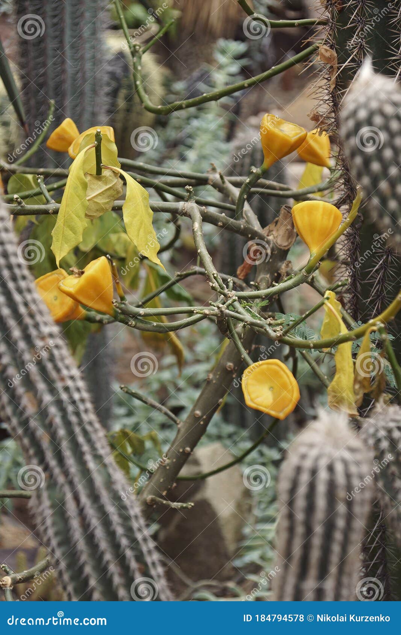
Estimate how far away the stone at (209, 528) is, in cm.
265.8
